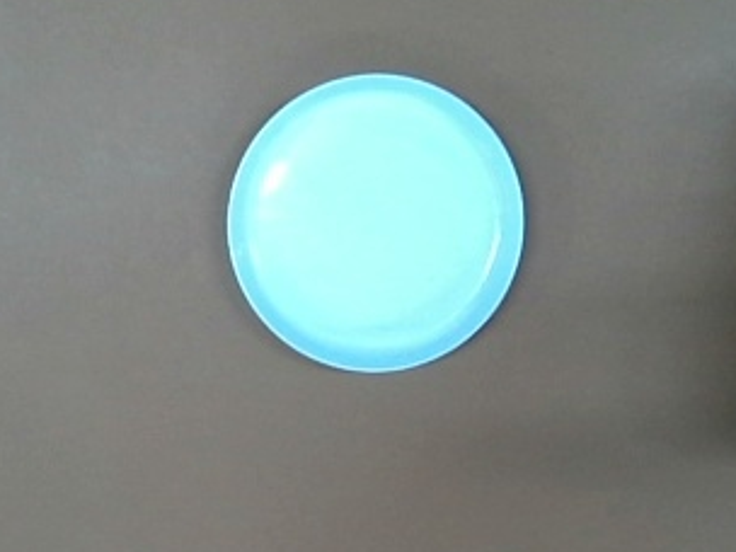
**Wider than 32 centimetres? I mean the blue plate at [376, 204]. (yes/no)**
no

